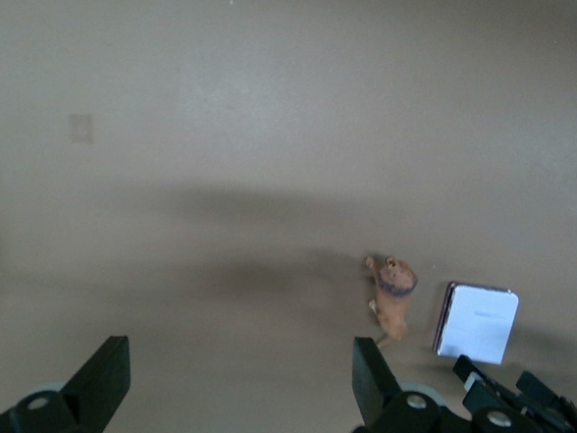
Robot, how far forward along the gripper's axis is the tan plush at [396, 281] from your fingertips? Close to 0.193 metres.
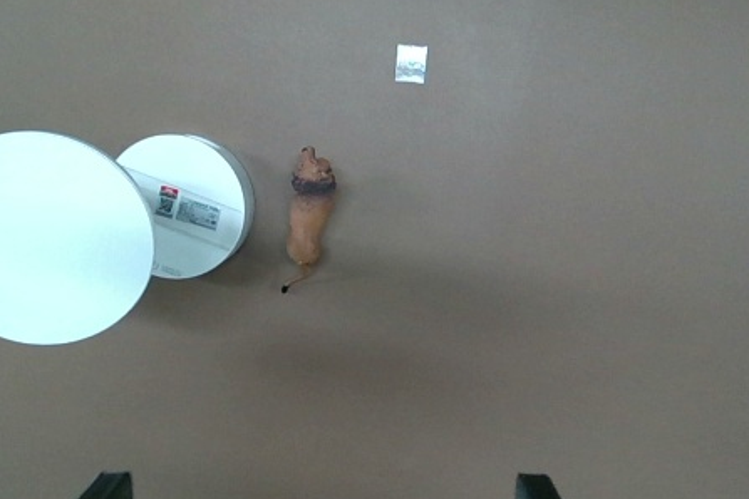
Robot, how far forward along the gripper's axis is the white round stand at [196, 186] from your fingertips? Close to 0.365 metres.
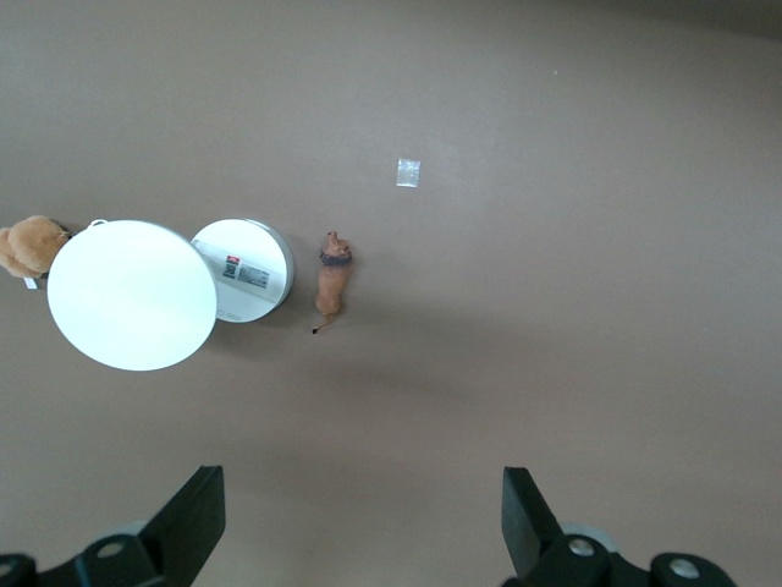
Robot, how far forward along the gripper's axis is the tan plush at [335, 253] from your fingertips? Close to 0.330 metres.
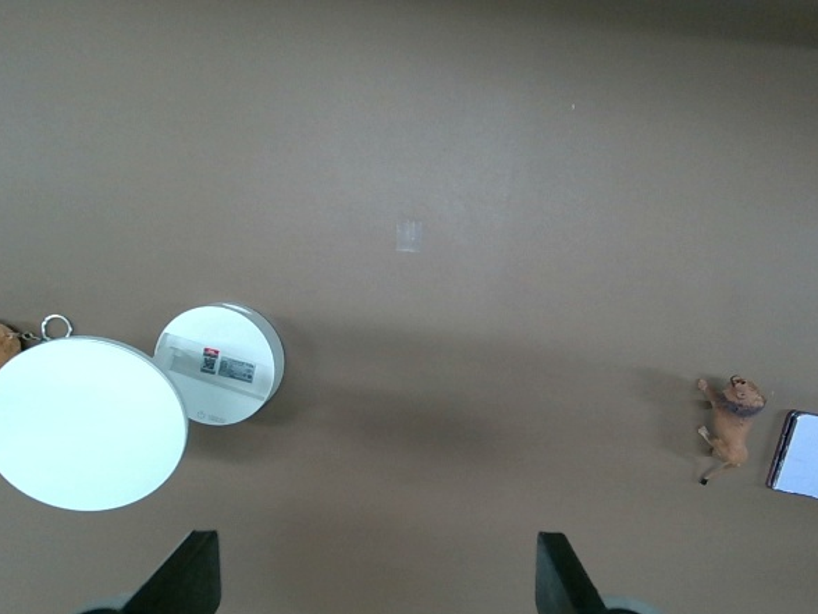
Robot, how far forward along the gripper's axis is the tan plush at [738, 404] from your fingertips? Close to 0.324 metres.
